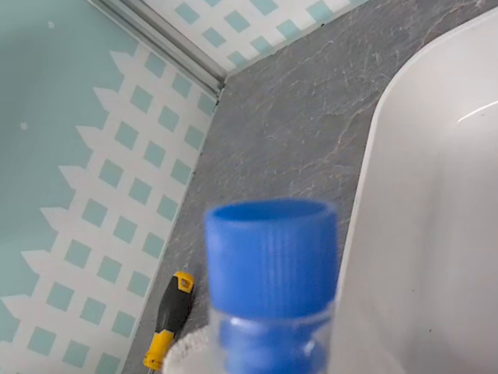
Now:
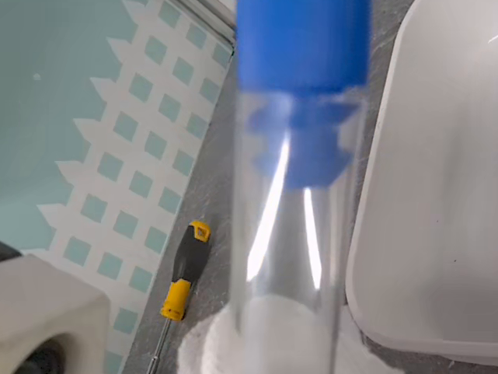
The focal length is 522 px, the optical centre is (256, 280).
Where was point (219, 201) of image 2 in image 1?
[203, 257]
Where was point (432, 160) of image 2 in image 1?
[407, 232]
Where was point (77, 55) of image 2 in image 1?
[64, 105]
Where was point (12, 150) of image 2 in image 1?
out of view
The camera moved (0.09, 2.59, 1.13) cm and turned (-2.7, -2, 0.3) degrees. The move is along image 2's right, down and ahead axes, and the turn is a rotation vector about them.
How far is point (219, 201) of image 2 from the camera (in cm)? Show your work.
Match in image 1: (203, 257)
Lens distortion: small, but non-square pixels can throw off triangulation
Estimated depth ≈ 62.6 cm
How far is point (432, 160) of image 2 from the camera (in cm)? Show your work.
Match in image 1: (407, 232)
Lens distortion: small, but non-square pixels can throw off triangulation
Estimated depth ≈ 35.4 cm
